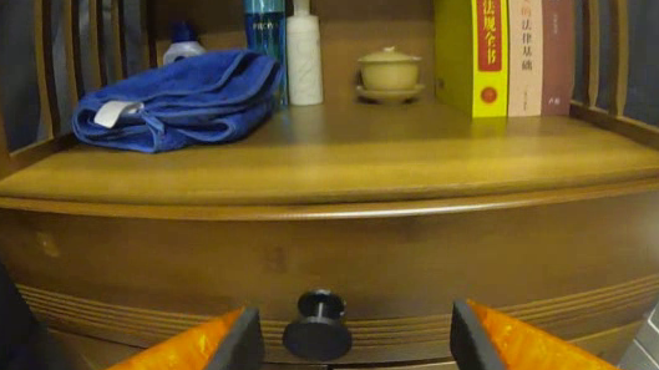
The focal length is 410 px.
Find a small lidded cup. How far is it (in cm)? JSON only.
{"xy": [391, 69], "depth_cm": 47.8}
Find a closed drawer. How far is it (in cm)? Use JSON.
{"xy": [348, 264], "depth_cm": 23.1}
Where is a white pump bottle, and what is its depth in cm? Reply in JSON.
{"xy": [300, 41], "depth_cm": 50.0}
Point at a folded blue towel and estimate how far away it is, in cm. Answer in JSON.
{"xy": [178, 105], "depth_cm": 32.0}
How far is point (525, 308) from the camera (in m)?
0.248
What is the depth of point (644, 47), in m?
0.827
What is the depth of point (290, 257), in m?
0.228
